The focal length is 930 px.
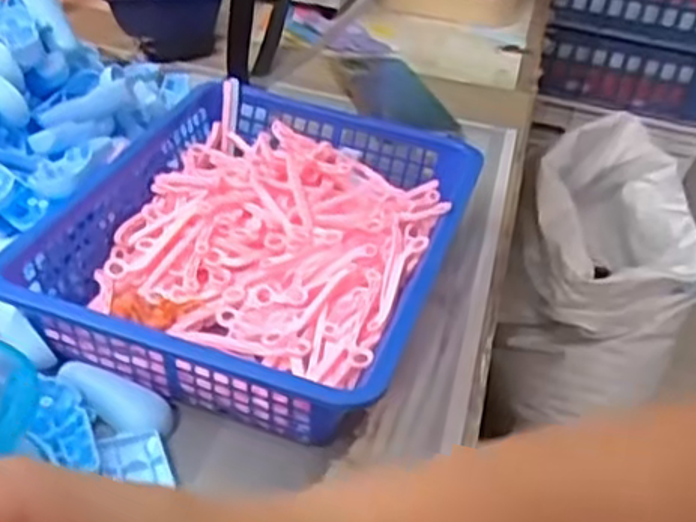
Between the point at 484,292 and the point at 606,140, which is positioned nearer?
the point at 484,292

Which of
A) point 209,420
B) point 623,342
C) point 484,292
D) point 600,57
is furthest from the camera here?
point 600,57

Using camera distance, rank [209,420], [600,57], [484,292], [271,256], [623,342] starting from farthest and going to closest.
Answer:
1. [600,57]
2. [623,342]
3. [484,292]
4. [271,256]
5. [209,420]

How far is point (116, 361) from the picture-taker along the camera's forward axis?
0.481 m

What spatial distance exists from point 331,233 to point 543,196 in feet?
2.320

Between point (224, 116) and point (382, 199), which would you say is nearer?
point (382, 199)

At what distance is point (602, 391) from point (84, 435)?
1.008 m

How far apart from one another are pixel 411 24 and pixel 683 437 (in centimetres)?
80.8

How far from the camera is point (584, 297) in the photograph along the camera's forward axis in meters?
1.132

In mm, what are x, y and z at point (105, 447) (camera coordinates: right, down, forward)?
(-120, 92, 453)

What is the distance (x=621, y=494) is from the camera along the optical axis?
277mm

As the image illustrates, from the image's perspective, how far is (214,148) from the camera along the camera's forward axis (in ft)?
2.178

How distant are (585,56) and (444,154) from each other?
0.989m

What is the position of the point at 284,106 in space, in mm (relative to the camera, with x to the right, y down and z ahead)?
(-46, -113, 675)

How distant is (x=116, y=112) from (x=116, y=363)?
20.7 centimetres

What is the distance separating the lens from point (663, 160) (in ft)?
4.438

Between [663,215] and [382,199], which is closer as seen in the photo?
[382,199]

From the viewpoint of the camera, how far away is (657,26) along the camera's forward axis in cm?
150.3

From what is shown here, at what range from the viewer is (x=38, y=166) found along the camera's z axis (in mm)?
578

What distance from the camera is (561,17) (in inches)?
59.77

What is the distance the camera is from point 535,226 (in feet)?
4.032

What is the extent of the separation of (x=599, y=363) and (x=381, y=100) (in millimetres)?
597

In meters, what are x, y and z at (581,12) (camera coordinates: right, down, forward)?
(0.376, -0.401, 1.515)
